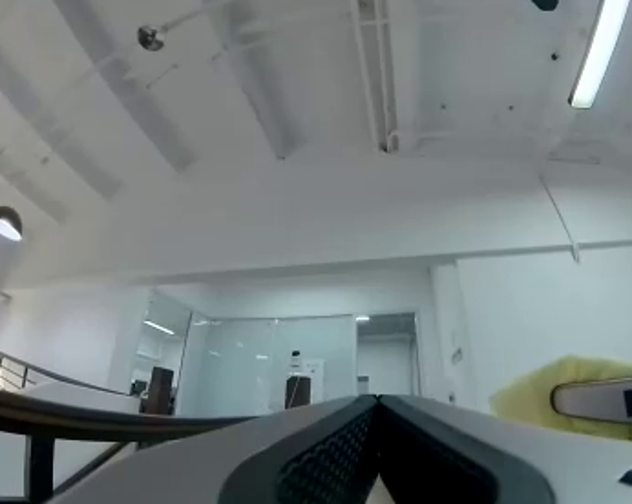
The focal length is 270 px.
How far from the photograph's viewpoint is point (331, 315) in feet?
13.906

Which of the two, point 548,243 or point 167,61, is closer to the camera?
point 548,243

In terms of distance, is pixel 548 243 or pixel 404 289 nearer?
pixel 548 243

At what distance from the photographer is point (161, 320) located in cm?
399.0

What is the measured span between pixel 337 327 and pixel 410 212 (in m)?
2.435

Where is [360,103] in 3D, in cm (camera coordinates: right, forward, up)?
(40.4, 263.4, 154.0)

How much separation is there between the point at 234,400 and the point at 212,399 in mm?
422

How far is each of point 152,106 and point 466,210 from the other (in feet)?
11.990

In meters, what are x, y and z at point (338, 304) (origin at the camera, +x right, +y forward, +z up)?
(0.342, 4.288, -0.818)

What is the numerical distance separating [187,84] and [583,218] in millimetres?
4268

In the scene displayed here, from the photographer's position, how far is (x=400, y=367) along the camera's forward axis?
16.392 feet

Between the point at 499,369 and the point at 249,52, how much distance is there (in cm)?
344.3

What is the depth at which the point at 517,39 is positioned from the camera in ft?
5.236

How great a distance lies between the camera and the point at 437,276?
3282 mm

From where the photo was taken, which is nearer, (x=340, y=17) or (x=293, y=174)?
(x=340, y=17)

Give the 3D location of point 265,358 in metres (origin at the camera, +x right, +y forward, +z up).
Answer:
(-0.832, 4.280, -1.670)

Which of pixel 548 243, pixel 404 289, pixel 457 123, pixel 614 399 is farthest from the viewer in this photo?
pixel 404 289

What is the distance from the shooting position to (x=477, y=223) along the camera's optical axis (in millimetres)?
2127

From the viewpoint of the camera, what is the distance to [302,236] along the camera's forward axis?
2584 millimetres

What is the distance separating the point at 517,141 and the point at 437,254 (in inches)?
68.08

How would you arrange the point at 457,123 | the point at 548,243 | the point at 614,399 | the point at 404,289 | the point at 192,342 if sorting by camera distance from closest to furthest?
the point at 614,399
the point at 548,243
the point at 457,123
the point at 404,289
the point at 192,342

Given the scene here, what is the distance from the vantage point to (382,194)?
8.426 feet

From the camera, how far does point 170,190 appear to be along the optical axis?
363.7cm
